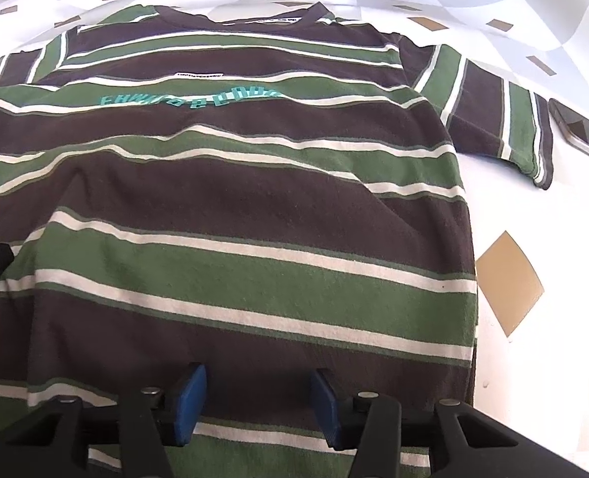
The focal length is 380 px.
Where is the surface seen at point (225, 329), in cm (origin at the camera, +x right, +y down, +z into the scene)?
(-2.7, 3.5, 14.4)

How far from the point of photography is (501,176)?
0.223 meters

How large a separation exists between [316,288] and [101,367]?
0.095 metres

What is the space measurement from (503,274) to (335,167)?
10.6 centimetres

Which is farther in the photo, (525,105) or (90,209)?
(525,105)

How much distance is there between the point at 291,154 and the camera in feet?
0.661

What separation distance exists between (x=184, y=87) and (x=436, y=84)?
0.654ft

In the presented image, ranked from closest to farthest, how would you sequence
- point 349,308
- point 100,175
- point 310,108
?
point 349,308 < point 100,175 < point 310,108

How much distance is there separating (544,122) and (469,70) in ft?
0.282

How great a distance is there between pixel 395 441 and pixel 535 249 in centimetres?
17.7

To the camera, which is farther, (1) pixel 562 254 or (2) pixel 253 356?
(1) pixel 562 254

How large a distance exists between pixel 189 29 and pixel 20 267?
27.9 cm

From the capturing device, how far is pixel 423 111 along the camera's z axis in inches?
8.98

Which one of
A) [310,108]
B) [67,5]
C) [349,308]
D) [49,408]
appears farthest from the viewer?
[67,5]

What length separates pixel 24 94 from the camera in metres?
0.238

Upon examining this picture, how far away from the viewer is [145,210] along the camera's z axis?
16.8 centimetres

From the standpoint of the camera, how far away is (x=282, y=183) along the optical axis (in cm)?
17.8

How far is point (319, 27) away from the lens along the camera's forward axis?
33.4 centimetres

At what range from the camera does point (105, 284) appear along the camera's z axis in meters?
0.145

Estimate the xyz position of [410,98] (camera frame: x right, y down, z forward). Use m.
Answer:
(0.082, -0.100, 0.244)

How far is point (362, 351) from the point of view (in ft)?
0.481

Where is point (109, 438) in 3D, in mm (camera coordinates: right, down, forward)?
(-44, 47, 73)

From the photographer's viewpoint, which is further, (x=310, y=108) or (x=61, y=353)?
(x=310, y=108)
